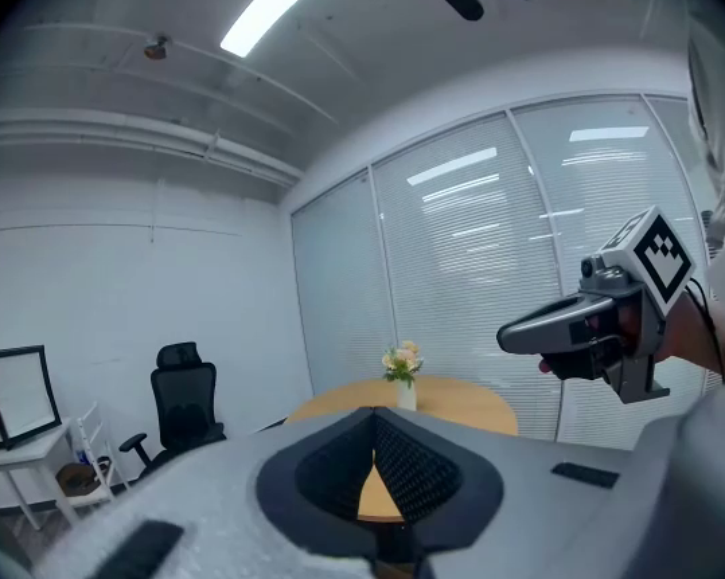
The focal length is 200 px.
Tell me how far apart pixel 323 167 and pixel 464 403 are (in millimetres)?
2333

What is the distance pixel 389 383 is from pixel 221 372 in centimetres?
156.5

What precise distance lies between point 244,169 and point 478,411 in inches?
104.38

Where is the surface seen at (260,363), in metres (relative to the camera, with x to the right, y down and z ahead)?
(-1.075, 0.755, 1.912)

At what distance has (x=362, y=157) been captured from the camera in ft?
5.539

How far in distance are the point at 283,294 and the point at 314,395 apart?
3.985 ft

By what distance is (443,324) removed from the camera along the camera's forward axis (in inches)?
50.84

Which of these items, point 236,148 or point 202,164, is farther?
point 202,164

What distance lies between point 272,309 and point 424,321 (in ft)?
5.360

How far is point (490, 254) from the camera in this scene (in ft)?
3.687

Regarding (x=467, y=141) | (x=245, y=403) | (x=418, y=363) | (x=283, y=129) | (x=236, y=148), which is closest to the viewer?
(x=418, y=363)

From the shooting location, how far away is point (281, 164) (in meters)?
1.905

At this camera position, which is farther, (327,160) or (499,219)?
(327,160)

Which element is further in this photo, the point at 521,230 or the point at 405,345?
the point at 521,230

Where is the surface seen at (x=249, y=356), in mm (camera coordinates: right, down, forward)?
(-1149, 661, 1839)

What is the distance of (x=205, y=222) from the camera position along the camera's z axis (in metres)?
1.720

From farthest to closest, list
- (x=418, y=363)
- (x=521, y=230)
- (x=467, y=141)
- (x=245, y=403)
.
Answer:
1. (x=245, y=403)
2. (x=467, y=141)
3. (x=521, y=230)
4. (x=418, y=363)

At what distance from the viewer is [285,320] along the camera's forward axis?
2248 mm

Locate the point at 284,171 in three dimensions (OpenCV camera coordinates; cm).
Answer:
(-83.9, -128.5, 198.7)

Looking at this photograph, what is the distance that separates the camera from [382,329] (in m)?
1.565

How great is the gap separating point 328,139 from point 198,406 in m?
2.677

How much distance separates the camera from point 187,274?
1.528 m

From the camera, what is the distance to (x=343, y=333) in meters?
1.796
